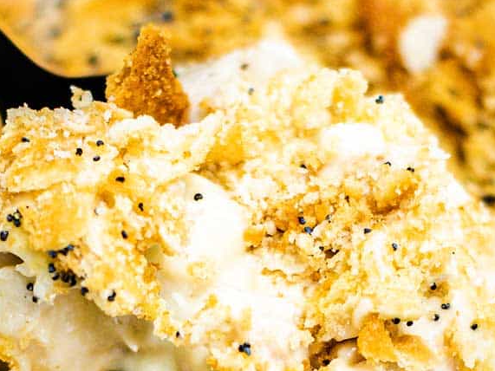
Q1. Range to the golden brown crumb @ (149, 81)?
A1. approximately 24.1 centimeters

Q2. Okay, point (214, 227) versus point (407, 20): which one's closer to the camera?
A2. point (214, 227)

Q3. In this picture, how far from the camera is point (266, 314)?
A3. approximately 22.4 centimeters

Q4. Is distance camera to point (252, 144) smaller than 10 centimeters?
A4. nope

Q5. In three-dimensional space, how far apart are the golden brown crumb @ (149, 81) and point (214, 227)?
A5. approximately 2.7 centimeters

